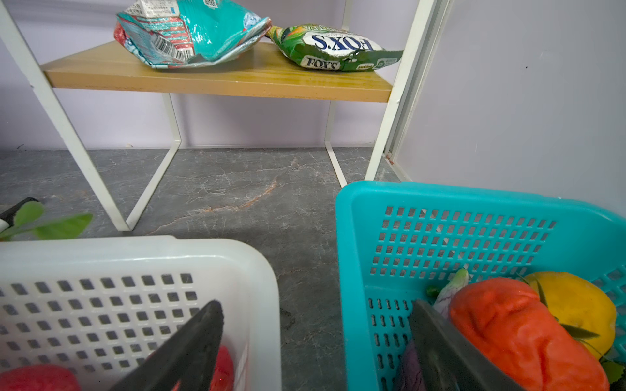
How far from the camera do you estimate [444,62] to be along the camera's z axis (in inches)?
14.71

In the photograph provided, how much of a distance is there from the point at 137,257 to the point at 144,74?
13.5 centimetres

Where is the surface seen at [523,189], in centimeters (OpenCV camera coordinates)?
(25.5, 0.1, 26.9)

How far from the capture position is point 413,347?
16.7 centimetres

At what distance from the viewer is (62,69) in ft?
0.53

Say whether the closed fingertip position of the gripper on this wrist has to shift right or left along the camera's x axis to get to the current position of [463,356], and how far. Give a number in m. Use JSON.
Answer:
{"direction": "right", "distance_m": 0.045}

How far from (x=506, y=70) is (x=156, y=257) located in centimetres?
41.4

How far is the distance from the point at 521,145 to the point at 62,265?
16.73 inches

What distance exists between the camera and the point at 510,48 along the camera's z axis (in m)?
0.28

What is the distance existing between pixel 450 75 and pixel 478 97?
0.07 m

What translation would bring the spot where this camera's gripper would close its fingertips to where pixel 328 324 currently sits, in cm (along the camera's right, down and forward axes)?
(1.4, 6.8, 11.0)

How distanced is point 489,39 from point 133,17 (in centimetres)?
41.0

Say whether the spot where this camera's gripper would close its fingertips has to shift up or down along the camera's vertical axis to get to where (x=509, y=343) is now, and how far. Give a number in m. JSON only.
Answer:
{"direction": "down", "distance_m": 0.034}

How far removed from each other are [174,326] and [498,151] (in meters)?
0.39

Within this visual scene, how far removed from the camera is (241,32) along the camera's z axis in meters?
0.18

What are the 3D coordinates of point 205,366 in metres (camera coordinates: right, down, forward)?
(-0.042, 0.063, 0.083)

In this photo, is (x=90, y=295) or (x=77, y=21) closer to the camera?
(x=90, y=295)

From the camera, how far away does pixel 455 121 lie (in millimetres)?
358

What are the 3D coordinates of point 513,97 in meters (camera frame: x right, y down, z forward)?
(0.251, -0.108, 0.278)

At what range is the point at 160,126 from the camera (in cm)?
40.0

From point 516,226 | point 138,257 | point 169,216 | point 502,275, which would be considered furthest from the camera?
point 169,216

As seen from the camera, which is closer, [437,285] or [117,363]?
[117,363]

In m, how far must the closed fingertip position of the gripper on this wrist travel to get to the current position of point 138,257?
0.10

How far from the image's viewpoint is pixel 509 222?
20.6 cm

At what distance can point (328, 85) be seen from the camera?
7.84 inches

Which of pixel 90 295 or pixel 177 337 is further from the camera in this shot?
pixel 90 295

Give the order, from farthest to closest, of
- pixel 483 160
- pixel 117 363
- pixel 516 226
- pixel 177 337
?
pixel 483 160, pixel 516 226, pixel 117 363, pixel 177 337
